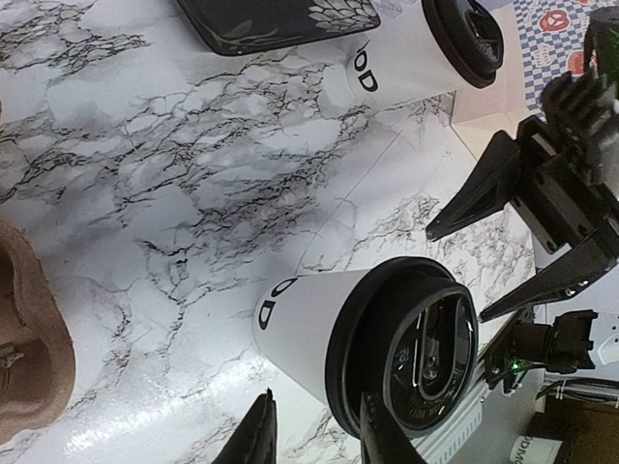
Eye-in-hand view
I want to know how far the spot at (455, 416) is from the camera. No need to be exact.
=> 0.35m, roughly.
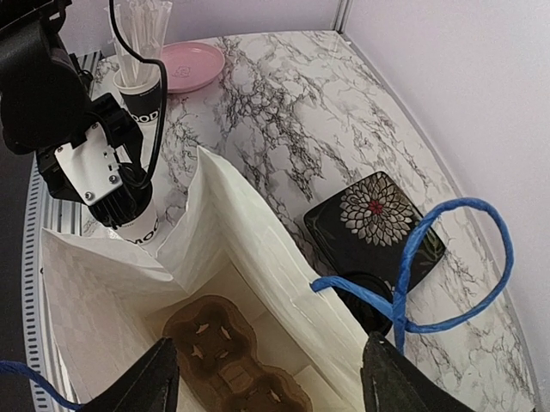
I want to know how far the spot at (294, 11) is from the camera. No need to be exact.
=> 0.76m, roughly.
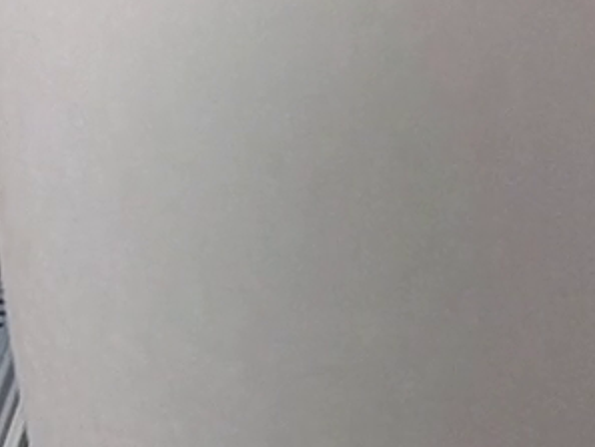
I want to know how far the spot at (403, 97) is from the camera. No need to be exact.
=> 0.04m, roughly.
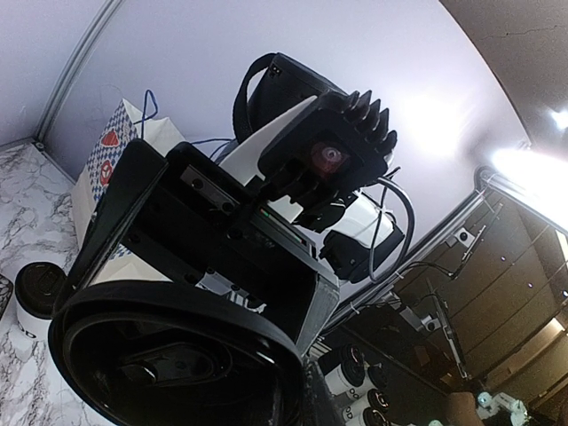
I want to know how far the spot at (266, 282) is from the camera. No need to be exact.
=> 0.17m, roughly.
